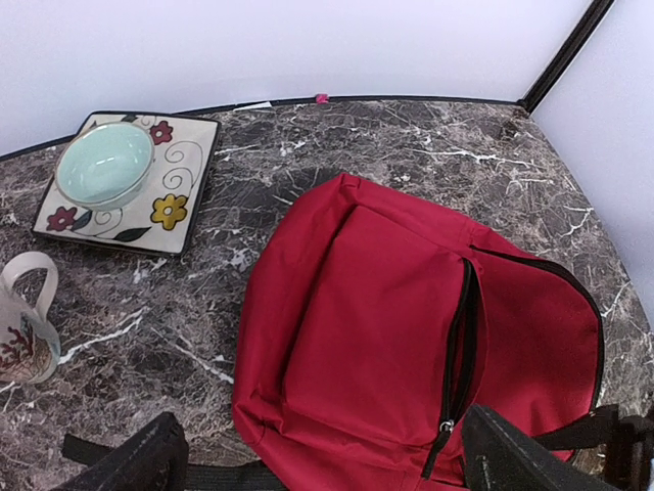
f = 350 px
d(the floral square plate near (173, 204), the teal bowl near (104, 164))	10.0 cm
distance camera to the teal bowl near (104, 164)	35.4 cm
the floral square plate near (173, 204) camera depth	38.4 cm
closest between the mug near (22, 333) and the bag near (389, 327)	The mug
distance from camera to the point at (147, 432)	7.5 cm
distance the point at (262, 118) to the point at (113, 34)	24.8 cm
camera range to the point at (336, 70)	52.5 cm
